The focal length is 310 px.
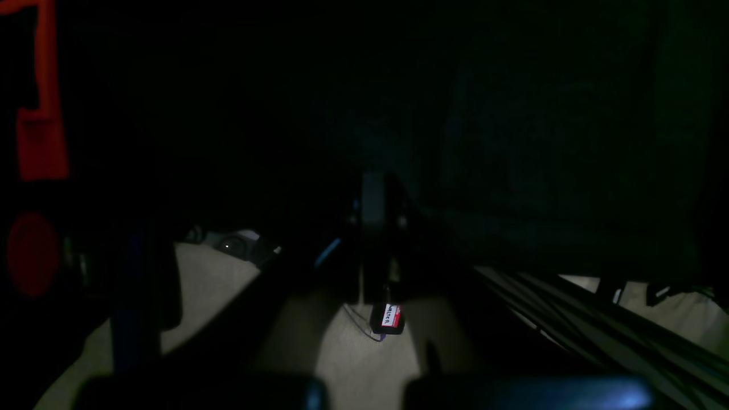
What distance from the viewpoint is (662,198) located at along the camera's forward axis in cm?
16.1

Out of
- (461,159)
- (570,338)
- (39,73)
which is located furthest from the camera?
(570,338)

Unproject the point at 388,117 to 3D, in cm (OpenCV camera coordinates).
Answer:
(0.7, -3.5, 11.8)

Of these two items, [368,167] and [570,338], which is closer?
[368,167]

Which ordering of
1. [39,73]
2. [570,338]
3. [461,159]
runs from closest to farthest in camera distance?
[39,73], [461,159], [570,338]

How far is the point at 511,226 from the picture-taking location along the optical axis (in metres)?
0.142

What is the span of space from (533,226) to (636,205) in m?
0.062

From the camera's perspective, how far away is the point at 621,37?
135 mm

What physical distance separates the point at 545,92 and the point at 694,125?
95 millimetres

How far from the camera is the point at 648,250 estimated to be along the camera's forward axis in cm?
16.7

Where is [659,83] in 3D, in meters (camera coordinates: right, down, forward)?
(0.137, -0.059, 0.145)

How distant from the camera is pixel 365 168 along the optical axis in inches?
4.70

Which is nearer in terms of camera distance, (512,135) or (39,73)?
(39,73)

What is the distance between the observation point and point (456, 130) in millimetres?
125

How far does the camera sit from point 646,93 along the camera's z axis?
14.4cm

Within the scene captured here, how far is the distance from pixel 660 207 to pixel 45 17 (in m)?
0.264

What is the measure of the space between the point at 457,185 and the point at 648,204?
113mm

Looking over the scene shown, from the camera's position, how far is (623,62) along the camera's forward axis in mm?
138

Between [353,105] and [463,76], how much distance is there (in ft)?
0.149

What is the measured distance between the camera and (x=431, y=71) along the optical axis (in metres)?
0.118

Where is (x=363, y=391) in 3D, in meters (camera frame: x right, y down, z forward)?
(-0.023, 0.608, 1.023)

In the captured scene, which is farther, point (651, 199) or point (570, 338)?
point (570, 338)
